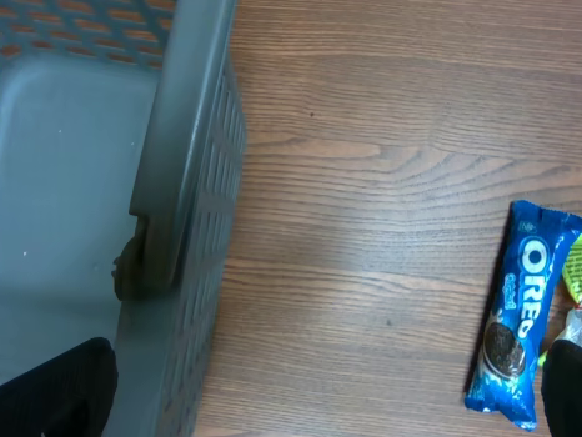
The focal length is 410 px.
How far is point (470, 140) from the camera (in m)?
0.40
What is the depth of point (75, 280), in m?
0.38
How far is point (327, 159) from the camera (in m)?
0.39
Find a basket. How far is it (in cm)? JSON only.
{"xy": [85, 119], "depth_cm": 38.2}
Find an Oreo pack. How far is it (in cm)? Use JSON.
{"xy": [545, 230], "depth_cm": 36.4}
